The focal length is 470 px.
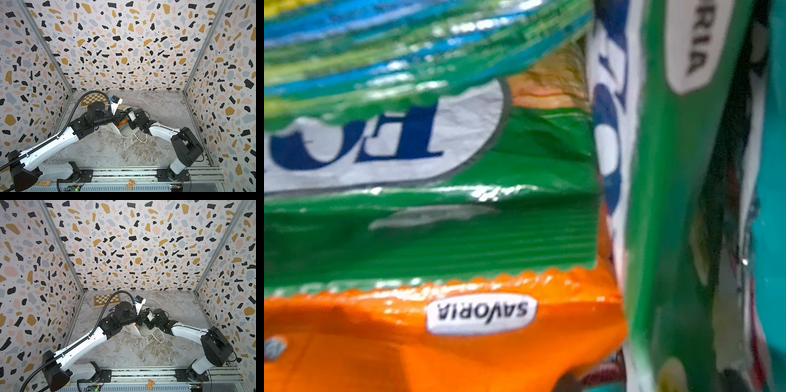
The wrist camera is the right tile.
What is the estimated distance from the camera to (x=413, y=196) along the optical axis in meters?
0.10

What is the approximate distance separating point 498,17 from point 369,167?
0.150 ft

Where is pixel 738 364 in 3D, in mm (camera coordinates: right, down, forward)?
(42, 31, 91)

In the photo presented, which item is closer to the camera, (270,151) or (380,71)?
(380,71)

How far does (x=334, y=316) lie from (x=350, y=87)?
0.05 meters

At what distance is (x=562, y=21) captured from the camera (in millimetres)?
71

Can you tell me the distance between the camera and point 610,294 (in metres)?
0.10

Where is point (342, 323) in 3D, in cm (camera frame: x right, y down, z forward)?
(-3.3, 2.2, 10.9)

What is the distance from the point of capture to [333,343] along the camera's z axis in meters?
0.11

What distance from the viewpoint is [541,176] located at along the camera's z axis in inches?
3.90

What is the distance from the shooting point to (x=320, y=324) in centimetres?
11.0

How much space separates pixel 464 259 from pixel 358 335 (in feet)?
0.08

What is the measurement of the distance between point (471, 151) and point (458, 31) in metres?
0.03

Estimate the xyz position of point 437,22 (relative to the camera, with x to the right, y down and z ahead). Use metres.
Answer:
(-0.013, -0.025, 0.075)

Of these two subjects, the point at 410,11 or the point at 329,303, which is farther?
the point at 329,303

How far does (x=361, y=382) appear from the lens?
0.349 feet

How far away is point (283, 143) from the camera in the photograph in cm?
10.9

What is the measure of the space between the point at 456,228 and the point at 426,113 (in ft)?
0.07

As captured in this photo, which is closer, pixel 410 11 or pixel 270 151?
pixel 410 11

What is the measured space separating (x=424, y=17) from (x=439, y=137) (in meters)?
0.03

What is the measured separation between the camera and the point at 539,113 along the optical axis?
102mm
